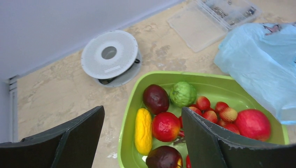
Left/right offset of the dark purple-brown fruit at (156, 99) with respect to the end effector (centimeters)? right 2.4
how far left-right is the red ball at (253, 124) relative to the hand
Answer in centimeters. right 23.9
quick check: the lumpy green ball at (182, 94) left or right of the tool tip right
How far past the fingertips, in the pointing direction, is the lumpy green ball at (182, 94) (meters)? 0.162
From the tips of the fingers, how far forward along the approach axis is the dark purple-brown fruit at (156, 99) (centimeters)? 15.8
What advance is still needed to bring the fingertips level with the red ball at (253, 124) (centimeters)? 7.5
